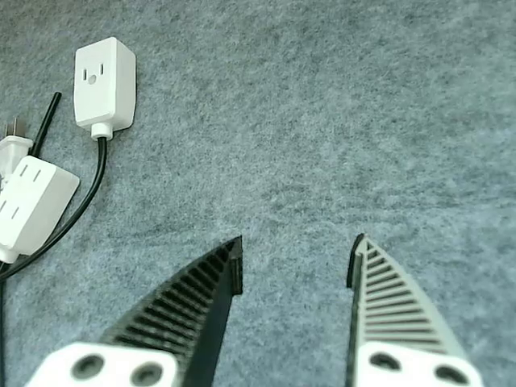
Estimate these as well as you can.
Taking depth into account, the loose plug at x=12, y=148 and the flat outlet at x=32, y=202 are 5.1 cm apart.
To grasp the cube socket at x=103, y=85, the gripper must open about 3.3 cm.
Judging by eye, the cube socket at x=103, y=85 is 19.7 cm from the camera.
